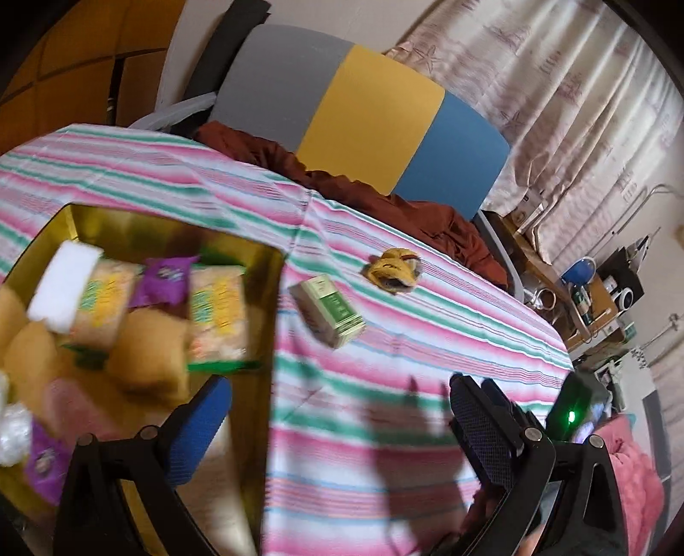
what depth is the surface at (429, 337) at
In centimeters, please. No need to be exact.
Around 34 cm.

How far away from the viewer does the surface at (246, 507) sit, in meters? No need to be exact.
Depth: 0.14 m.

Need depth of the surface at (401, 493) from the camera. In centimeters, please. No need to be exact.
I'd say 19 cm.

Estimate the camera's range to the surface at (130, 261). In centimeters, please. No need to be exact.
Depth: 21 cm.

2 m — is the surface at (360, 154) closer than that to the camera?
yes

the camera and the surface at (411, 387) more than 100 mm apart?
yes

